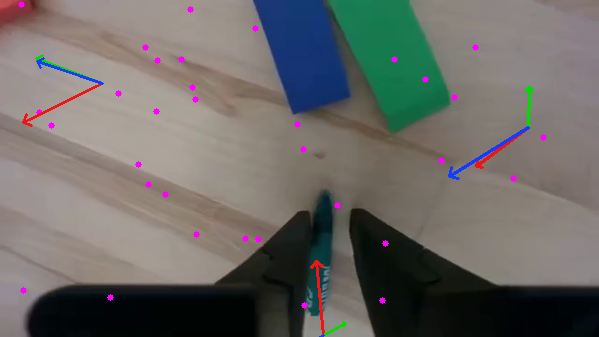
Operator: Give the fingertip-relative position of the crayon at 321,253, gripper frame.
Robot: 0 centimeters to the left, then 1 centimeter down, then 1 centimeter back
